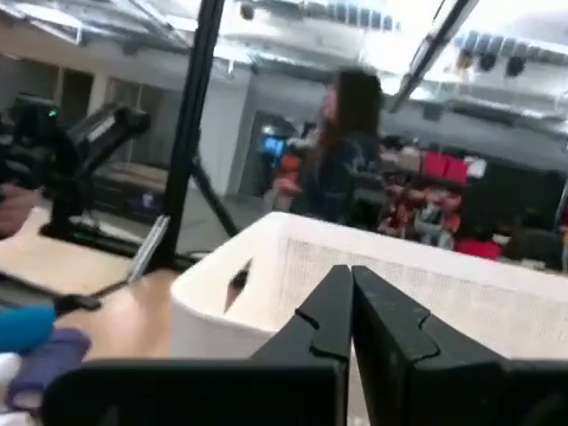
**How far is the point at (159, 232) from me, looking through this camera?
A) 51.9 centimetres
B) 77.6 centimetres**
B

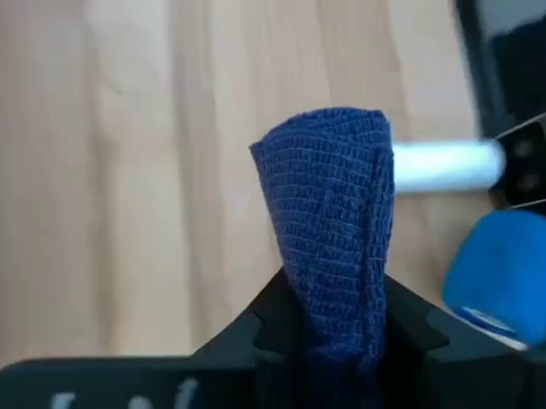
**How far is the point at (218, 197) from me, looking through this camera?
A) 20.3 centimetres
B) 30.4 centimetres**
A

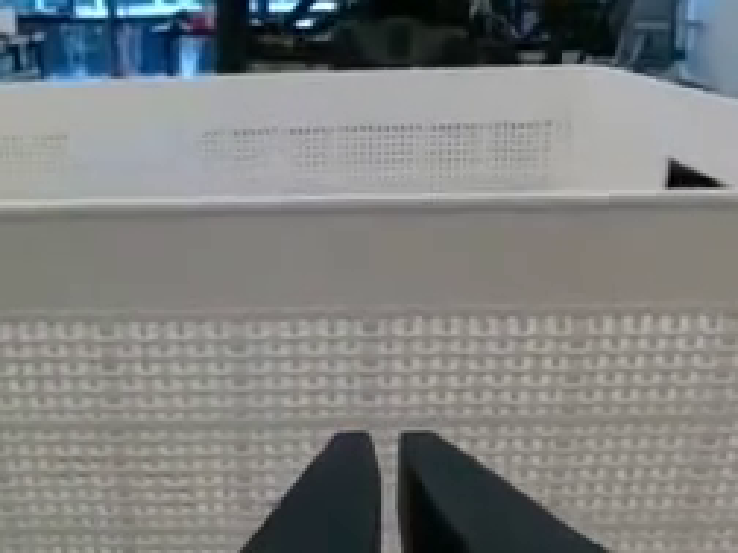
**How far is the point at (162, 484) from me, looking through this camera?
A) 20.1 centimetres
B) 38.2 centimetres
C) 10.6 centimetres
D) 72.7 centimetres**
A

